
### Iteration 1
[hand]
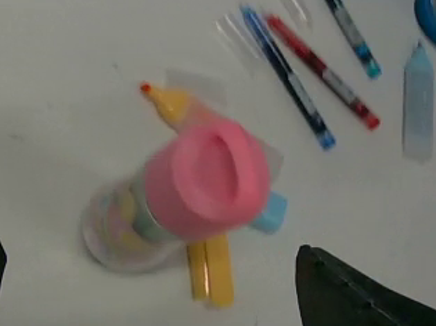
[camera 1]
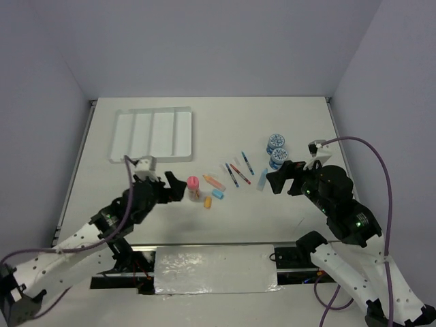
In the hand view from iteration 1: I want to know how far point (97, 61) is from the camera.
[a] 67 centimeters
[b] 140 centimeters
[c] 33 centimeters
[c] 33 centimeters
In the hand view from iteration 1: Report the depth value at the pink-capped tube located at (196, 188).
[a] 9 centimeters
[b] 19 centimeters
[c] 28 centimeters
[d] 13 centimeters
[b] 19 centimeters

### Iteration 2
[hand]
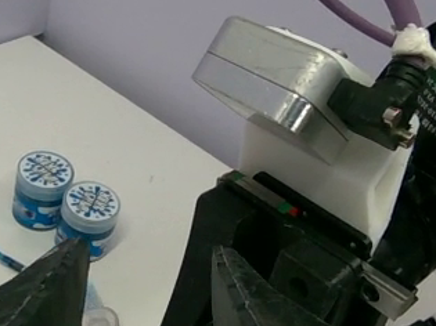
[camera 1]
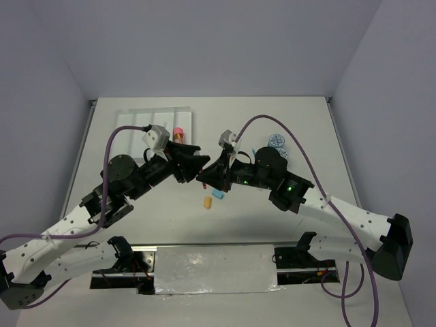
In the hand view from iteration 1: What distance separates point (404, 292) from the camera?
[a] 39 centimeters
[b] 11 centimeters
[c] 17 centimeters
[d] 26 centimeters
[a] 39 centimeters
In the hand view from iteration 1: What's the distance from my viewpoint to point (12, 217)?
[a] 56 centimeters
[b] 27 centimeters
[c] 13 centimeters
[b] 27 centimeters
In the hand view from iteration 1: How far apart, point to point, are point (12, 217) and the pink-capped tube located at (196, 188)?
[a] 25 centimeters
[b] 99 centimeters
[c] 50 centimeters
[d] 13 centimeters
[d] 13 centimeters
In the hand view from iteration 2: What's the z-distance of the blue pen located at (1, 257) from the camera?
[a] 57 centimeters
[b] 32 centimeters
[a] 57 centimeters
